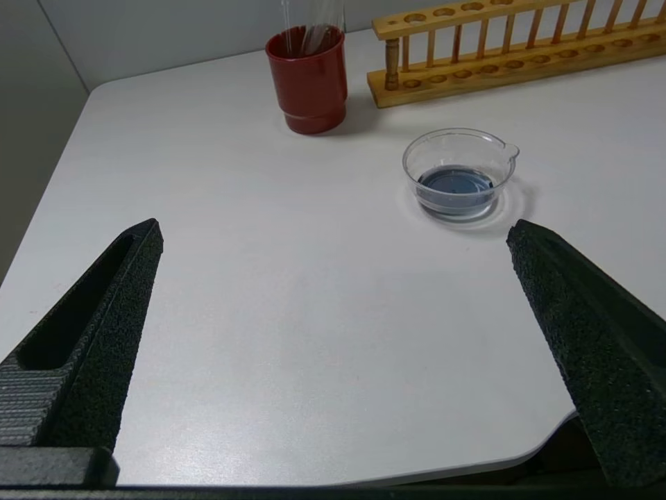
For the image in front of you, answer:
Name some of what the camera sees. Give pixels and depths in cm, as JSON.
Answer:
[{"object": "dish", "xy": [459, 138], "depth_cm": 42.6}]

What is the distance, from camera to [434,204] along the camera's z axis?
0.38 meters

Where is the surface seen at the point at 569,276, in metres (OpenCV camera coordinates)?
(0.050, 0.006, 0.099)

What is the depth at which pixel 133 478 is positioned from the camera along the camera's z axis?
10.49 inches

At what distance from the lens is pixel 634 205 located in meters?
0.37

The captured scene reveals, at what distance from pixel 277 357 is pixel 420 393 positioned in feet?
0.32

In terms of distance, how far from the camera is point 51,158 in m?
0.76

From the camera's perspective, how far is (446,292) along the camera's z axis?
0.33 m

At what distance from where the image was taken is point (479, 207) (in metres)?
0.38

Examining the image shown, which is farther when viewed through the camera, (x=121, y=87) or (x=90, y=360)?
(x=121, y=87)

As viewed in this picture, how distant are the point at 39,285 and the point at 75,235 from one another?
63 mm

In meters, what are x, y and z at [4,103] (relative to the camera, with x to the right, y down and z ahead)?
(-0.529, -0.236, 0.675)

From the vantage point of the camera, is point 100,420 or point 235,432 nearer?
point 100,420

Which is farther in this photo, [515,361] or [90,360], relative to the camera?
[515,361]

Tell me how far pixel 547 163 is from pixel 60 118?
0.72m

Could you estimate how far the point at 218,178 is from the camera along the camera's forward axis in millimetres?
458

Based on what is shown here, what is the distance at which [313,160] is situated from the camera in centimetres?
45.0

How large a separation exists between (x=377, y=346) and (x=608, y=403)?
0.23m
